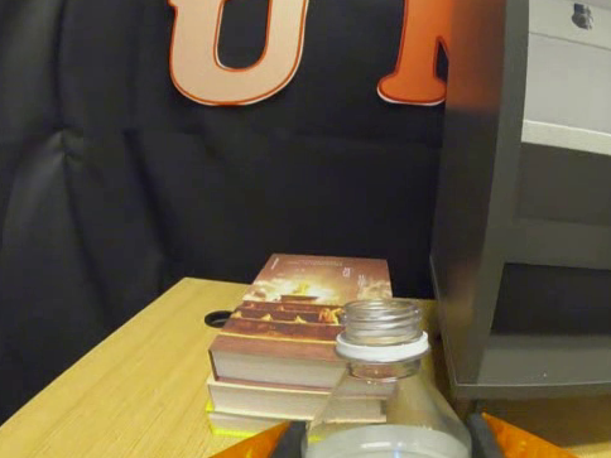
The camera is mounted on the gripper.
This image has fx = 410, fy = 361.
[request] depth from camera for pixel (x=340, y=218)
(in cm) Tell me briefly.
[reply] From the lens, pixel (x=340, y=218) is about 72.6 centimetres away.
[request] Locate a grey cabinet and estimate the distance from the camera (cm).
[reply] (x=590, y=162), 43.6 centimetres
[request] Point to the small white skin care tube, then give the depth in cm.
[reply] There isn't a small white skin care tube in this view.
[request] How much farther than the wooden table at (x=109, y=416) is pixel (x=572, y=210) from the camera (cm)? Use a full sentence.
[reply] The difference in camera distance, pixel (x=572, y=210) minus the wooden table at (x=109, y=416), is 8.3 centimetres.
